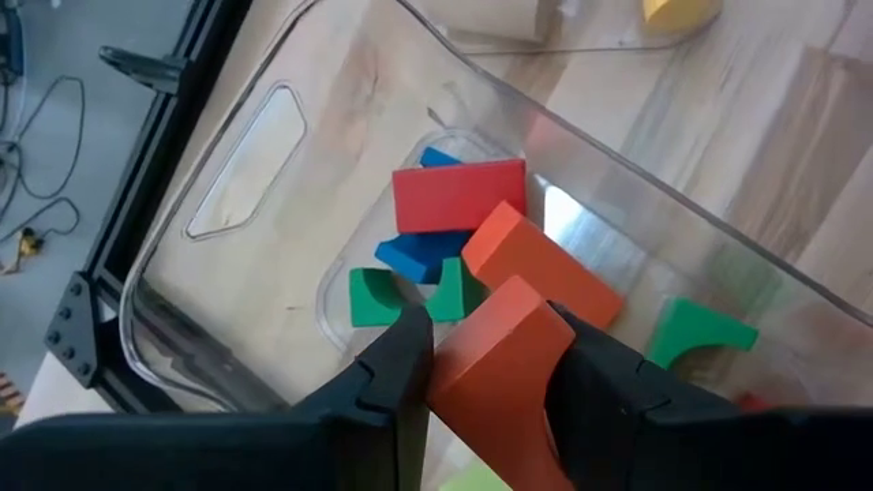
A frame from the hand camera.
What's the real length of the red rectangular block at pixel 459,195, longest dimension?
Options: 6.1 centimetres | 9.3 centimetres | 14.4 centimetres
6.1 centimetres
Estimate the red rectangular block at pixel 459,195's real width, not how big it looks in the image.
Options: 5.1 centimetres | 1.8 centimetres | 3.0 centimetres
3.0 centimetres
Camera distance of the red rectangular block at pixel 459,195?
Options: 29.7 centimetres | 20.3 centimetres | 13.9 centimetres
20.3 centimetres
